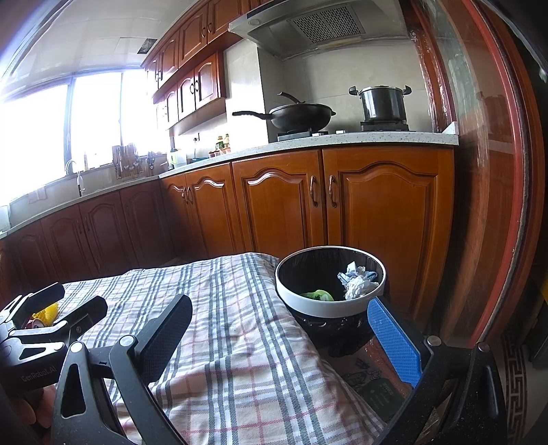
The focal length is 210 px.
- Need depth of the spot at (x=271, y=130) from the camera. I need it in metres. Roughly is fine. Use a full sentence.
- The distance from the camera to the spot at (x=271, y=130) is 1.14 metres.
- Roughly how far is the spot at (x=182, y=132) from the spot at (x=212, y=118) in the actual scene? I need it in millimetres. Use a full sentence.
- As the crow flies, the spot at (x=182, y=132) to the spot at (x=212, y=118) is 557 millimetres.
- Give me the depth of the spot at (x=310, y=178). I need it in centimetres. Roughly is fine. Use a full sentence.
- The estimated depth of the spot at (x=310, y=178) from the camera is 74 centimetres.
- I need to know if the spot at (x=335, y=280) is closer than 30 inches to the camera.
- Yes.
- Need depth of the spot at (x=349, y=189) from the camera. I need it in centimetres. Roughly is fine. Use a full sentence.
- Looking through the camera, the spot at (x=349, y=189) is about 68 centimetres away.
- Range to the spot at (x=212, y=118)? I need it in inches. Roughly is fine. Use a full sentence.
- The depth of the spot at (x=212, y=118) is 66 inches.
